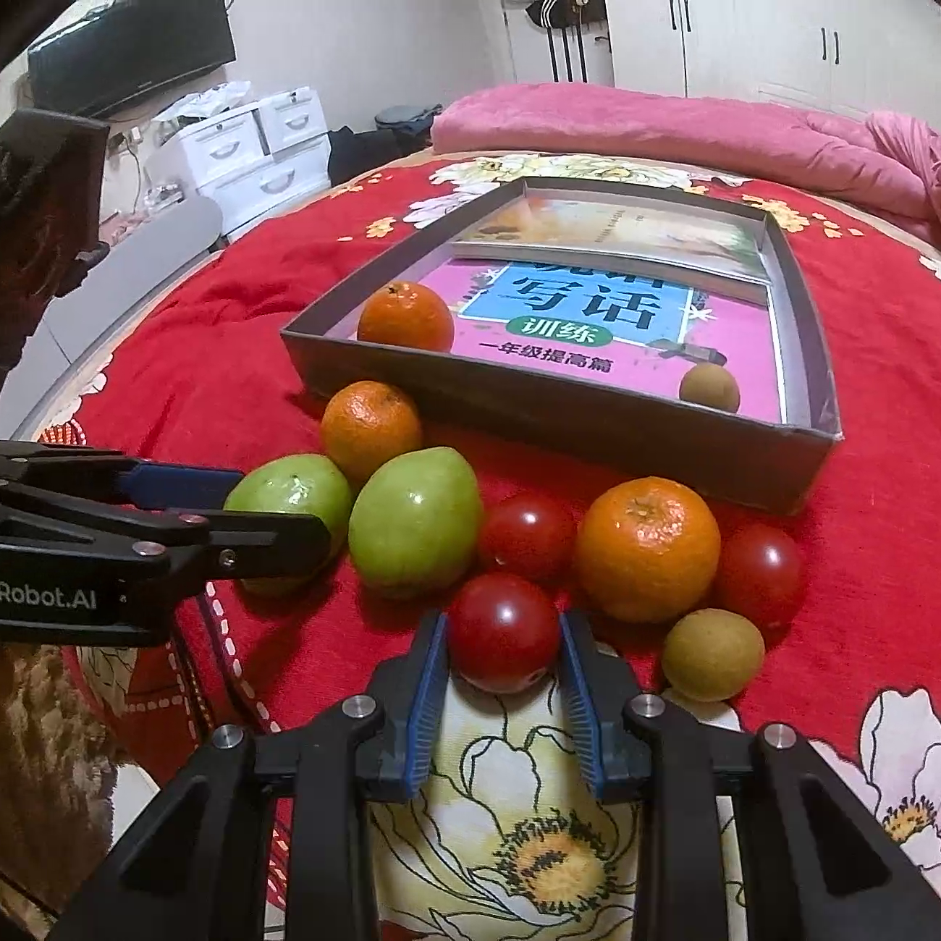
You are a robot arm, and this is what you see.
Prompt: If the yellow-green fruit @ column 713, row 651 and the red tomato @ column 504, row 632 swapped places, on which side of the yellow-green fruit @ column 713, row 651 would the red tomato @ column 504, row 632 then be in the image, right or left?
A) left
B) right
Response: B) right

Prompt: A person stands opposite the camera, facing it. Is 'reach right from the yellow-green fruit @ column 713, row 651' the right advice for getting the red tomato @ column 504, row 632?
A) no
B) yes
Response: B) yes

